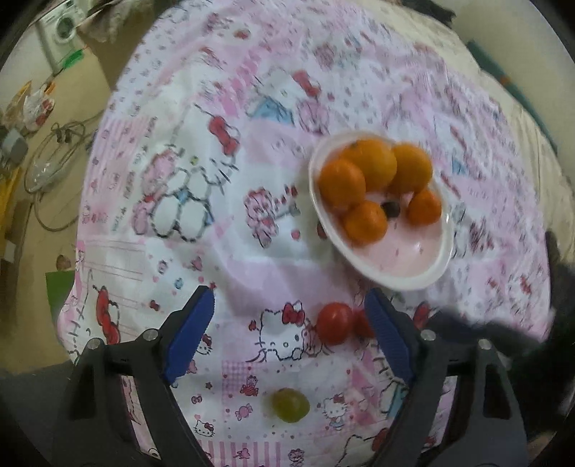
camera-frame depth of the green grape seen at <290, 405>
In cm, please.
13.4
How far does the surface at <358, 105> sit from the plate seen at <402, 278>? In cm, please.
23.3
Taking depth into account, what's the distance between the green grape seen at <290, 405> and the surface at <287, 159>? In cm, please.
22.3
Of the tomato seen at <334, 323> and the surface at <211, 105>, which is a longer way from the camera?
surface at <211, 105>
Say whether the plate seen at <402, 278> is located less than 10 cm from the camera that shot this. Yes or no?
No
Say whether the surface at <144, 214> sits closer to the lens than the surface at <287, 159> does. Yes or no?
Yes
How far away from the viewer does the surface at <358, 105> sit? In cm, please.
26.4
